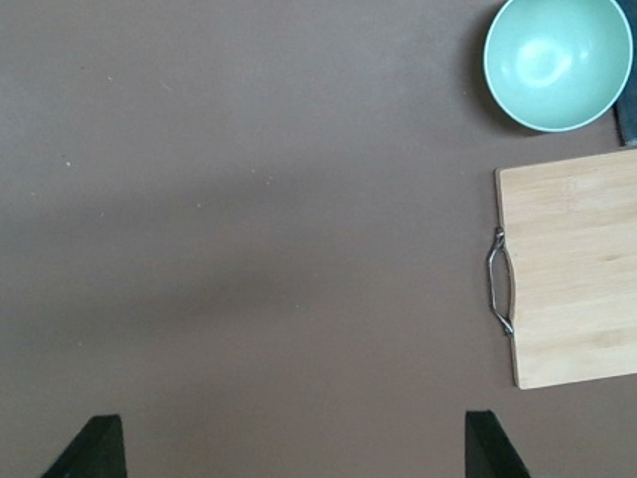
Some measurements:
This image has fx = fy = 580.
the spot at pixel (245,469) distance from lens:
25.6 inches.
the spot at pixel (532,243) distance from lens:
22.8 inches.
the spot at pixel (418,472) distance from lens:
25.5 inches.
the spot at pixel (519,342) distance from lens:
23.8 inches.
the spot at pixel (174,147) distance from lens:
22.6 inches.
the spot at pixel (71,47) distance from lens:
21.9 inches.
